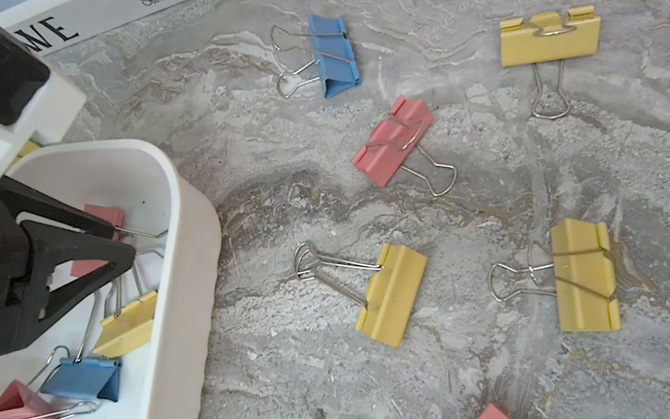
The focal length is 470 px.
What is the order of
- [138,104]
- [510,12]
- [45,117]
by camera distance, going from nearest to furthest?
[45,117]
[510,12]
[138,104]

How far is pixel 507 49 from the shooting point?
0.900 feet

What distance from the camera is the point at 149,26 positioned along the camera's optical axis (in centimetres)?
40.5

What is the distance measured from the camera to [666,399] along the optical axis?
8.46 inches

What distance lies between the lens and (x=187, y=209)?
27.1 cm

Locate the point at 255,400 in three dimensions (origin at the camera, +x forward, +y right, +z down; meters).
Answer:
(0.283, -0.050, 0.110)

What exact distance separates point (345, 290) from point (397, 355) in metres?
0.05

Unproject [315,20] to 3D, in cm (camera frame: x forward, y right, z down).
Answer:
(32.1, -1.3, -11.9)

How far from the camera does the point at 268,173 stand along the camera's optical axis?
0.32 m

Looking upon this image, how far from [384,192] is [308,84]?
3.84 inches

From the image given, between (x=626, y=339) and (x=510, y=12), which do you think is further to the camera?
(x=510, y=12)

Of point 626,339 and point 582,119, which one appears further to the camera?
point 582,119

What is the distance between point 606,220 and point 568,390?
85mm

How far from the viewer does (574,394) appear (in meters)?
0.23

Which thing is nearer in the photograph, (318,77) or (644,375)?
(644,375)

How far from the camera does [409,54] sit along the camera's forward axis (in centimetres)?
31.2

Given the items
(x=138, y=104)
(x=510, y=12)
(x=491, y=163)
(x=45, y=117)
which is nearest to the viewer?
(x=45, y=117)

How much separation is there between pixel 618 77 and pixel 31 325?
1.124 ft

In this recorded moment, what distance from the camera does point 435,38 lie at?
1.011 ft

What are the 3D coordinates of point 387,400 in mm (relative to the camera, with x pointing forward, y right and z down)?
(257, 29, 100)

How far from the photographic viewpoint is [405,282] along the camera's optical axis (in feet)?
0.84

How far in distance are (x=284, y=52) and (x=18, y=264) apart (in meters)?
0.22

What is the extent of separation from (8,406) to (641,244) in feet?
1.27
